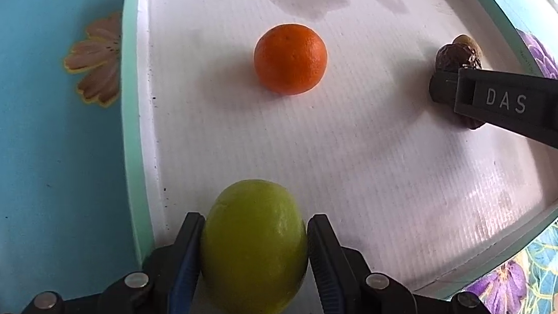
To reach the white tray @ column 133, row 96, which way would the orange @ column 290, row 64 need to slide across the image, right or left? Answer: Left
Is the orange @ column 290, row 64 narrower than 6.9 cm or not? Yes or no? Answer: Yes
